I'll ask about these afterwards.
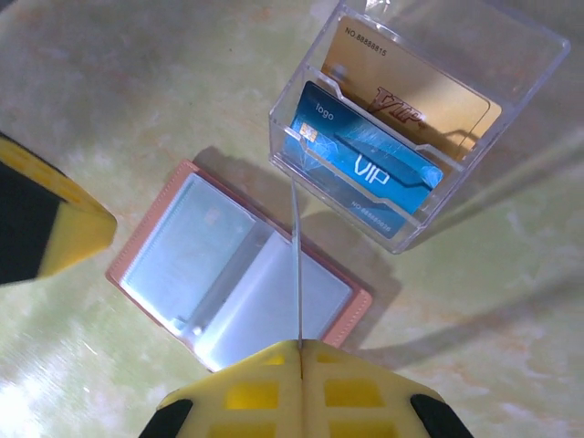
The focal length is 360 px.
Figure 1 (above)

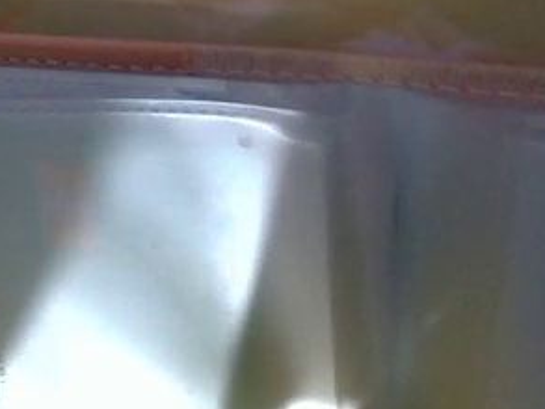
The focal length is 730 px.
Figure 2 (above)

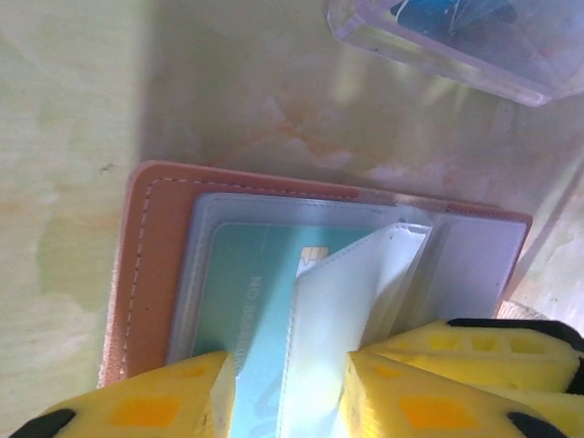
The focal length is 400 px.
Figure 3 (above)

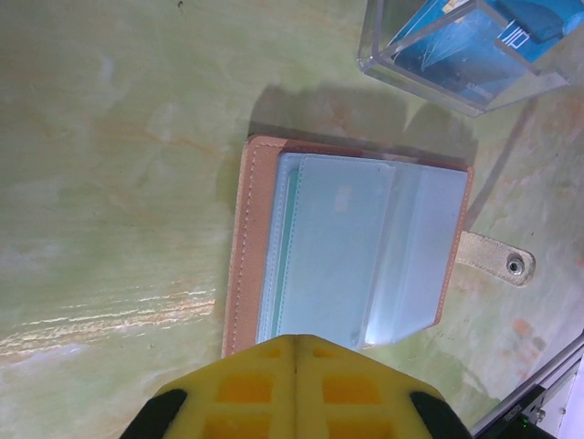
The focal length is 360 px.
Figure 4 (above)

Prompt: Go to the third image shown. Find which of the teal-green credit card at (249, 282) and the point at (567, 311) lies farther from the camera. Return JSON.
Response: {"estimate": "point at (567, 311)"}

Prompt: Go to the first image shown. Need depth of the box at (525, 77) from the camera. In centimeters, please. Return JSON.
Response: {"estimate_cm": 21.3}

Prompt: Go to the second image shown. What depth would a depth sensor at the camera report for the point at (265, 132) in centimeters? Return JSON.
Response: {"estimate_cm": 8.3}

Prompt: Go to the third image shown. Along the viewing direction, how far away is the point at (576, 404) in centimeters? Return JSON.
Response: {"estimate_cm": 9.6}

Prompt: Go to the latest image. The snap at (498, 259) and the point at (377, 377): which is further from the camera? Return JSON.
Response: {"estimate": "snap at (498, 259)"}

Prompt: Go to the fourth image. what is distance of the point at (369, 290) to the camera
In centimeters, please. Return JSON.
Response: {"estimate_cm": 17.1}

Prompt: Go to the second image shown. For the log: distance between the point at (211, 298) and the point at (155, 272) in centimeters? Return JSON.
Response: {"estimate_cm": 0.8}

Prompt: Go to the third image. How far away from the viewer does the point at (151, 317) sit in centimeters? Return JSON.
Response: {"estimate_cm": 8.5}

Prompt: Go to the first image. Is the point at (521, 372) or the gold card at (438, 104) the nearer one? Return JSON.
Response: {"estimate": "gold card at (438, 104)"}

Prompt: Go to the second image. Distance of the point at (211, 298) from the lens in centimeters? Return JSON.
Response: {"estimate_cm": 9.2}

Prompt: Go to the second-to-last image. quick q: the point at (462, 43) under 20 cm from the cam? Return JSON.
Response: {"estimate": true}

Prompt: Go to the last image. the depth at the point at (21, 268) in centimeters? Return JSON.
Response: {"estimate_cm": 9.4}

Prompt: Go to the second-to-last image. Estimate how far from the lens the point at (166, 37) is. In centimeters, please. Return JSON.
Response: {"estimate_cm": 7.3}

